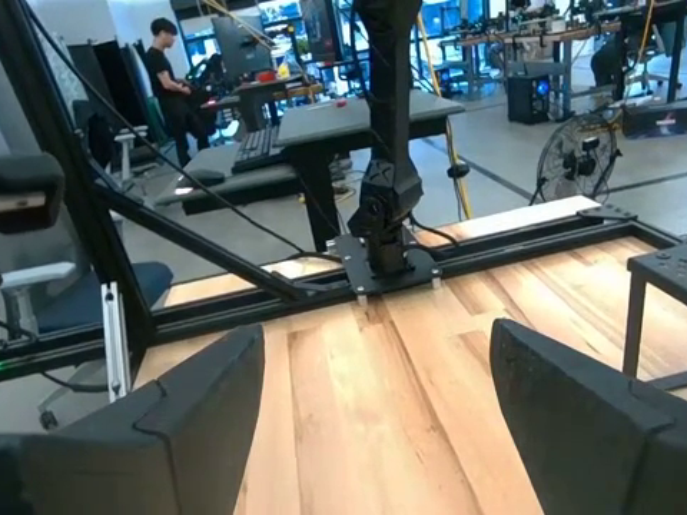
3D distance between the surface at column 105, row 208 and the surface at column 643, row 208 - 114.4 in
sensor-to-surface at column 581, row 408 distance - 2.9 in
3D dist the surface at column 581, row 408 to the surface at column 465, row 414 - 15.5 in
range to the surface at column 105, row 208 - 22.5 in
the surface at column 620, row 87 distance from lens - 168.2 in
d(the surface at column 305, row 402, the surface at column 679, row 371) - 14.4 in
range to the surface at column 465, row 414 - 17.3 in
